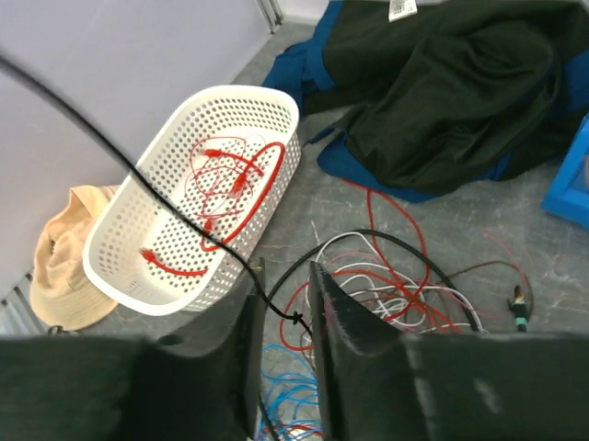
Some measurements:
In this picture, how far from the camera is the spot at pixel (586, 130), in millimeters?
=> 314 millimeters
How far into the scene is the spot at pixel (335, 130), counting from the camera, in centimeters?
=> 54.7 centimeters
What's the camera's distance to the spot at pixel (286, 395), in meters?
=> 0.402 meters
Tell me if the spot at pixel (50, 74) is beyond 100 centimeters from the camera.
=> no
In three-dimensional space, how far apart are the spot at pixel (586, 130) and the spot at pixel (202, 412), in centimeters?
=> 39.1 centimeters
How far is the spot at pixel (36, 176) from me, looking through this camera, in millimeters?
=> 607 millimeters
